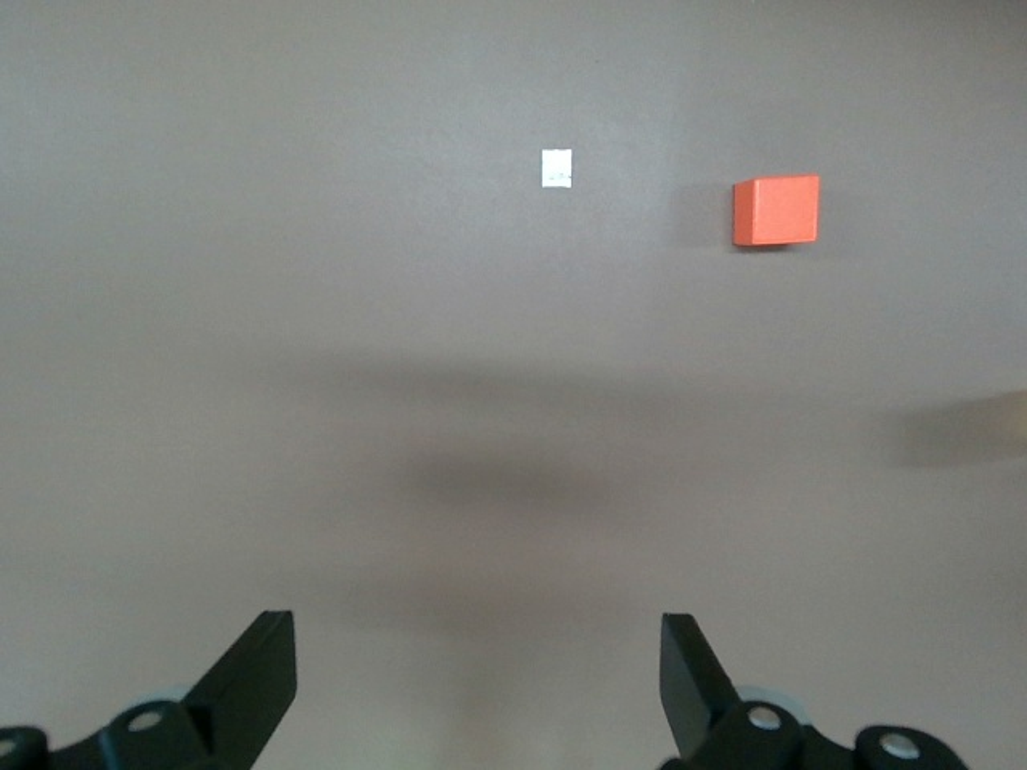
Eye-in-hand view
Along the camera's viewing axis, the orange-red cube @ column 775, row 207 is 467 mm out.
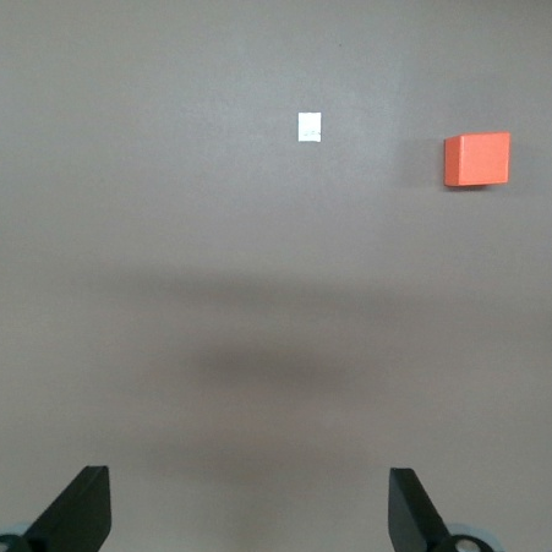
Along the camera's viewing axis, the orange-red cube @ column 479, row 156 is 466 mm out.
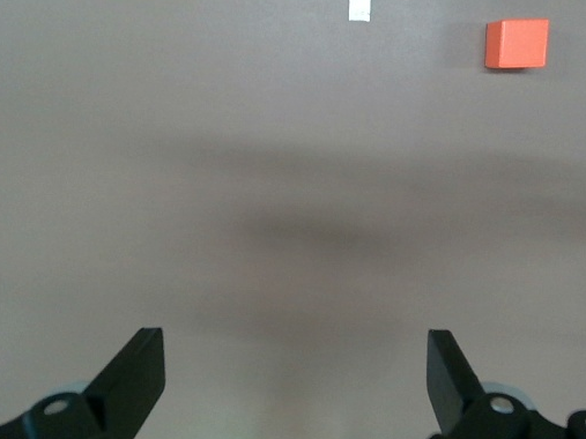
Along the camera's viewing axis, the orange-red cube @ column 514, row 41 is 466 mm out.
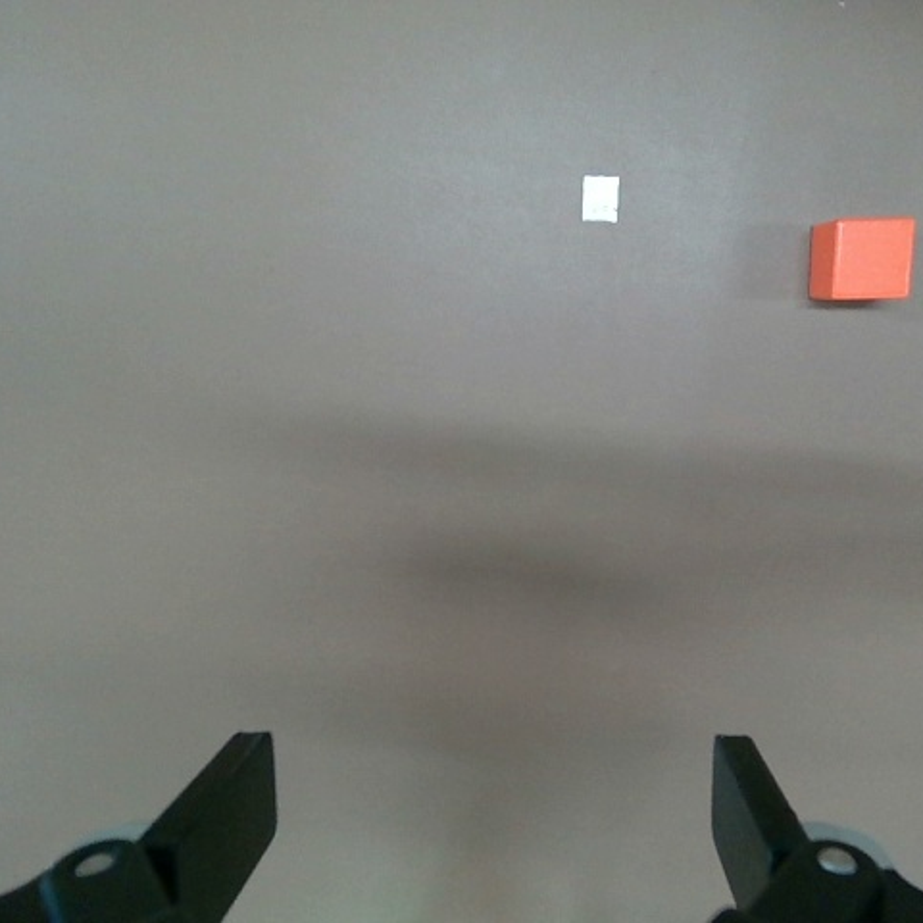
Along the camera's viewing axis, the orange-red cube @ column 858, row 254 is 466 mm out.
